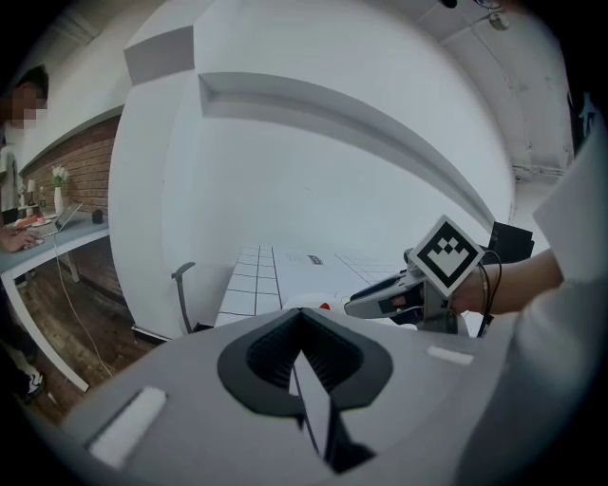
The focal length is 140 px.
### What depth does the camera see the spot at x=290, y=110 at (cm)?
Approximately 54.2cm.

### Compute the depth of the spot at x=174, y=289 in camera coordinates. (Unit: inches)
I'd estimate 18.5in.

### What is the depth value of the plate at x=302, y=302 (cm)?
Somewhere near 28.3cm.

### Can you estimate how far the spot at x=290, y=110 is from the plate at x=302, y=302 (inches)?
approx 31.2in

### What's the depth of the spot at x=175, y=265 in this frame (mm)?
Approximately 515mm.

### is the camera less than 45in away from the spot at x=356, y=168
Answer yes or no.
yes

